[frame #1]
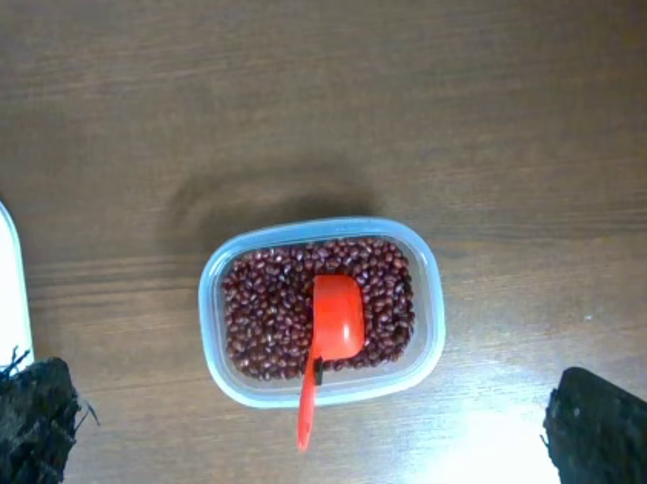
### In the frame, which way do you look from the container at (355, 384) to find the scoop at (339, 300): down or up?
up

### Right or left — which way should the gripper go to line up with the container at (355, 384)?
right

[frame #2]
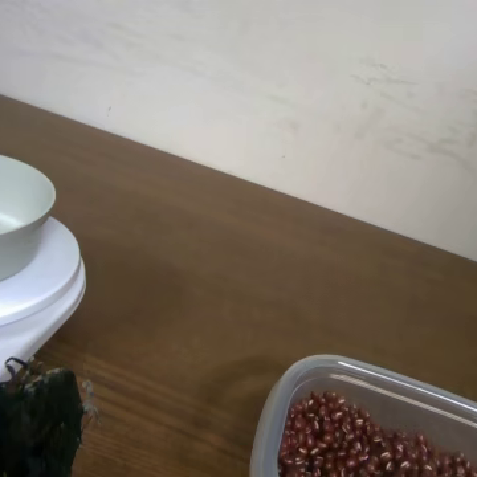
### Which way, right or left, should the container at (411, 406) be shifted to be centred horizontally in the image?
left

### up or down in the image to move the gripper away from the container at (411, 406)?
up

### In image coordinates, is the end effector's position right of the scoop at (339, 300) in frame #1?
no

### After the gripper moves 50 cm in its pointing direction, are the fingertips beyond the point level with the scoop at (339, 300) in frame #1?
yes

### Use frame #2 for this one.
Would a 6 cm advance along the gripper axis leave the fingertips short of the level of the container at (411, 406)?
yes

